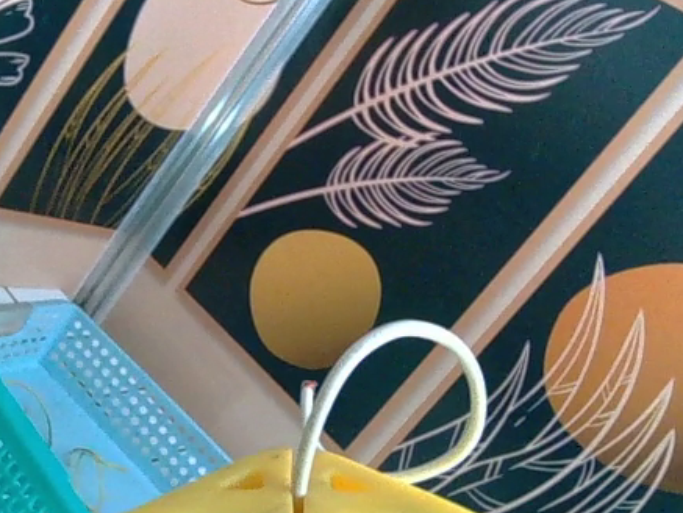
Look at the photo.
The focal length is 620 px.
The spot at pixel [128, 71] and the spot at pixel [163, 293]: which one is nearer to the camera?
spot at pixel [128, 71]
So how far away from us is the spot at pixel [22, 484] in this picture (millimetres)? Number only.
403
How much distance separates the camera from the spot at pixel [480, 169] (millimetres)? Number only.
730
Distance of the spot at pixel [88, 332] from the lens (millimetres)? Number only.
650
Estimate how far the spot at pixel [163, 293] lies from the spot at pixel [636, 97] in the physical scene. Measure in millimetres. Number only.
630
